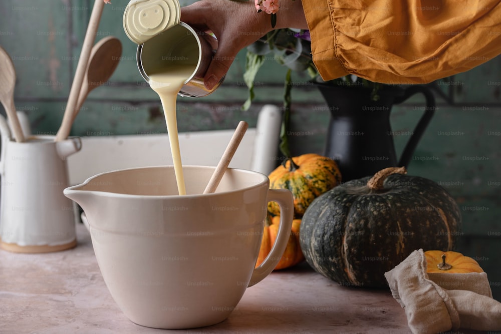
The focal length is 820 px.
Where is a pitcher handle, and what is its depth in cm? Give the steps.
Position in the image: (280, 235)
Edge pixels: (257, 282), (288, 190)
Size in the image = sqrt((288 - 257)**2 + (282 - 190)**2) = 97 px
True size ~ 11.7 cm
Distance from the camera = focal length * true size / size in the image = 820 * 11.7 / 97 = 98.9 cm
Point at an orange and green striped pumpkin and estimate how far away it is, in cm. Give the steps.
Position in the image: (304, 180)
Edge pixels: (268, 204), (336, 163)
Size in the image = sqrt((336 - 268)**2 + (204 - 163)**2) = 79 px
True size ~ 12.0 cm
Distance from the camera = focal length * true size / size in the image = 820 * 12.0 / 79 = 124.6 cm
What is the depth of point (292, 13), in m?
0.978
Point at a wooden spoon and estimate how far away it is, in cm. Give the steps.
Position in the image: (99, 67)
Edge pixels: (70, 126), (115, 38)
Size in the image = sqrt((115 - 70)**2 + (126 - 38)**2) = 99 px
True size ~ 14.7 cm
Distance from the camera = focal length * true size / size in the image = 820 * 14.7 / 99 = 121.8 cm
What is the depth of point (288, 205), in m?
0.984
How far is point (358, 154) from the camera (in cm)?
122.7
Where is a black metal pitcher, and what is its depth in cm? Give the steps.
Position in the image: (369, 127)
Edge pixels: (325, 153), (431, 92)
Size in the image = sqrt((431 - 325)**2 + (153 - 92)**2) = 122 px
True size ~ 18.2 cm
Distance from the camera = focal length * true size / size in the image = 820 * 18.2 / 122 = 122.3 cm
